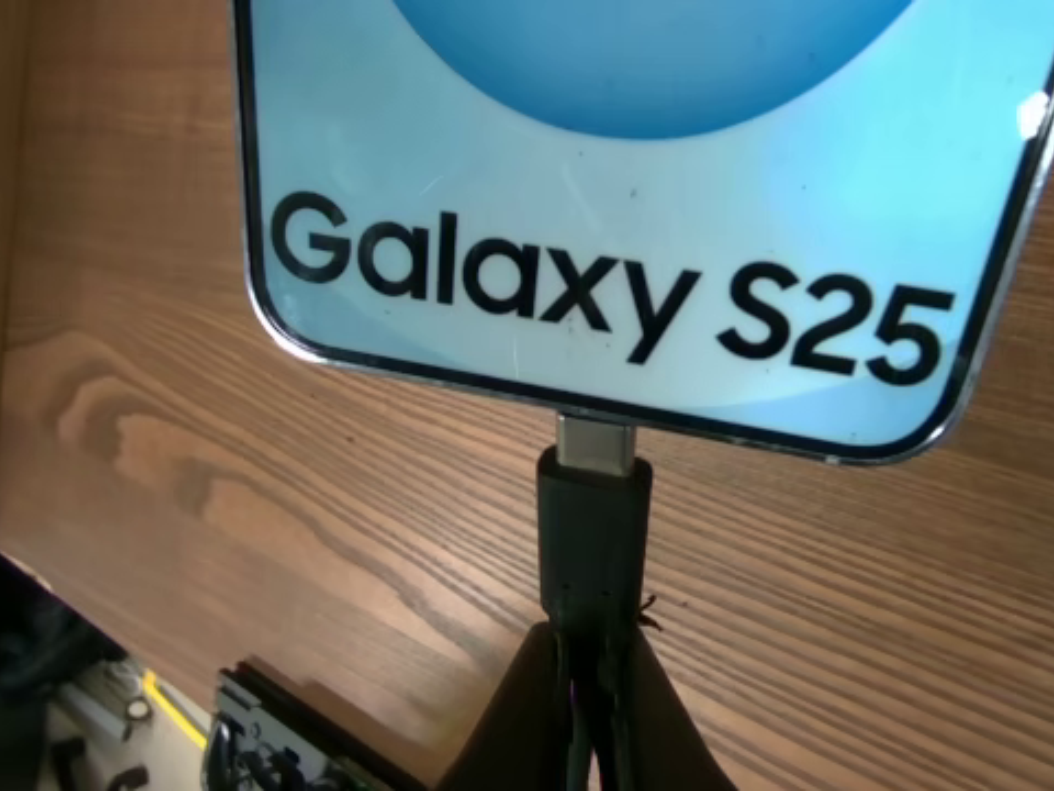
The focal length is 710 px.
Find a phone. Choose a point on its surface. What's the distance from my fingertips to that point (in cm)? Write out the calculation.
Where the fingertips would meet: pixel (586, 655), depth ≈ 9.5 cm
Phone: pixel (651, 212), depth ≈ 6.1 cm
Forward = object depth − fingertip depth = 6.1 − 9.5 = -3.4 cm
Right of the fingertips ≈ 0.6 cm
Down from the fingertips ≈ -5.0 cm
Straight-line distance = √(forward² + right² + down²) = √((-3.4)² + 0.6² + (-5.0)²) = 6.1 cm
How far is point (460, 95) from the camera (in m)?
0.062
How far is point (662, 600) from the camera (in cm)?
34.1
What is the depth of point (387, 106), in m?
0.064
